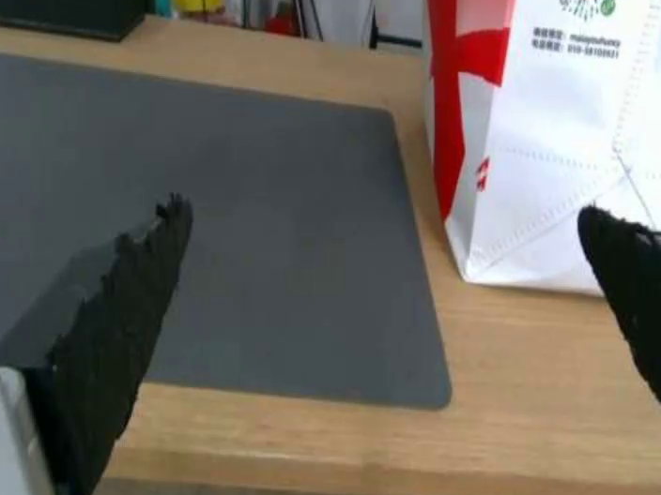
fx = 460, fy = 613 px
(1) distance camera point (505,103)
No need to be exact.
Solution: ~13 inches
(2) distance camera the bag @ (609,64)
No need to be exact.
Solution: ~12 inches
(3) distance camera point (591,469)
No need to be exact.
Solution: ~12 inches
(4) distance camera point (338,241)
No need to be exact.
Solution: ~17 inches
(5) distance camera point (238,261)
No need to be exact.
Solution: ~15 inches
